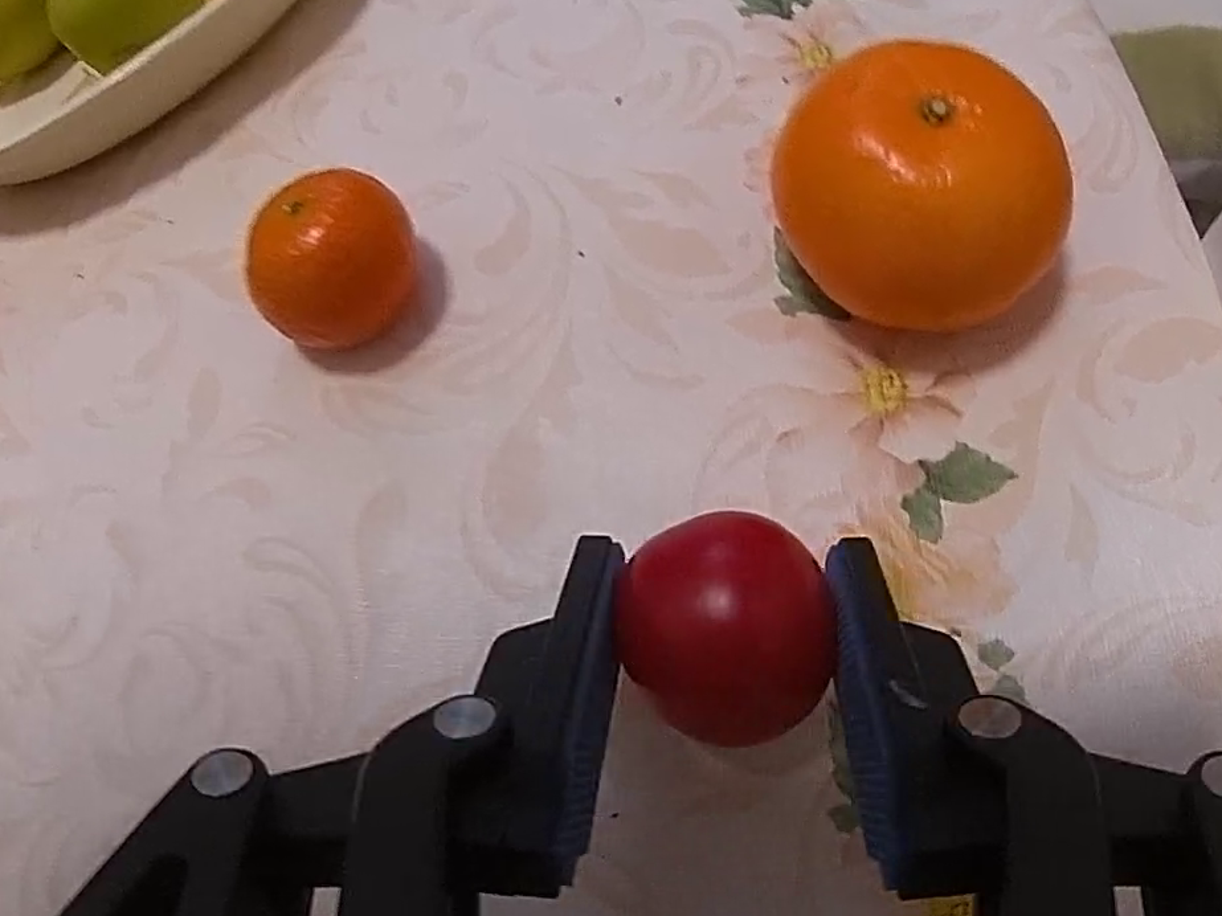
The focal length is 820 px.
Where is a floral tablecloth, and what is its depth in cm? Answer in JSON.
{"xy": [587, 197], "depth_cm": 18.0}
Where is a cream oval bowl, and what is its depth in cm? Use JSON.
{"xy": [57, 138], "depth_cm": 16.3}
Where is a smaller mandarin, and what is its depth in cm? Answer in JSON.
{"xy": [331, 257], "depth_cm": 14.1}
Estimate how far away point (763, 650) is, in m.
0.097
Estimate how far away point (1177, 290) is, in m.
0.152
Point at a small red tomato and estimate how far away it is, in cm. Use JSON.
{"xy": [726, 629], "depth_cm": 9.7}
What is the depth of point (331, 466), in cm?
14.8
